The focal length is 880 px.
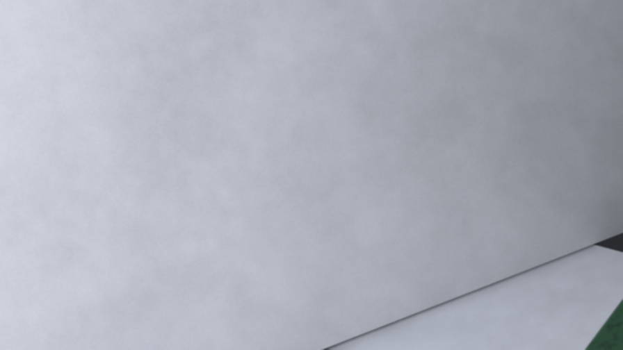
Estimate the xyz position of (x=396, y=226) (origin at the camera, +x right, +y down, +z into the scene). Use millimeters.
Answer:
(34, 21, 354)

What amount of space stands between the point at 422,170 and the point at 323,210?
43 mm

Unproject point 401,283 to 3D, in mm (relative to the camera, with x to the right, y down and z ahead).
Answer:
(37, 44, 358)

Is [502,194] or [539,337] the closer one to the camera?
[539,337]

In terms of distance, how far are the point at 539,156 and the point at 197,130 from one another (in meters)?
0.138

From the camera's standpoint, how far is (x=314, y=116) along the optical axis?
0.342 metres

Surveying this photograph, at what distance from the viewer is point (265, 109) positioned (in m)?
0.339

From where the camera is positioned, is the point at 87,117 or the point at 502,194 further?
the point at 502,194

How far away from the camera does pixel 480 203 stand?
357mm

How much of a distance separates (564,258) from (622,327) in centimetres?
15.6

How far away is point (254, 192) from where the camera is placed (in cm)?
34.4

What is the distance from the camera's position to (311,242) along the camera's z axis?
0.350 m

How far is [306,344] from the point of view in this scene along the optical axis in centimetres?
35.7

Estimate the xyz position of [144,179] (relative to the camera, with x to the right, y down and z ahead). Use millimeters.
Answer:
(-64, 2, 337)

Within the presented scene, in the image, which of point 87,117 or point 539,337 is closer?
point 539,337

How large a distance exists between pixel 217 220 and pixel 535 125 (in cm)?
13.3

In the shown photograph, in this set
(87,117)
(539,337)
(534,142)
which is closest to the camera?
(539,337)

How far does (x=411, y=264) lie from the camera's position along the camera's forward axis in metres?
0.357

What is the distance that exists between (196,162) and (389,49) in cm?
8.7

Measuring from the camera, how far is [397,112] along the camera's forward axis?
1.136 ft

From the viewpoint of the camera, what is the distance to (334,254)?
35.2 cm

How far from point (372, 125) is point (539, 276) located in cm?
9.3

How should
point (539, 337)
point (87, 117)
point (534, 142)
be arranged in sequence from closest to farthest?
point (539, 337) → point (87, 117) → point (534, 142)
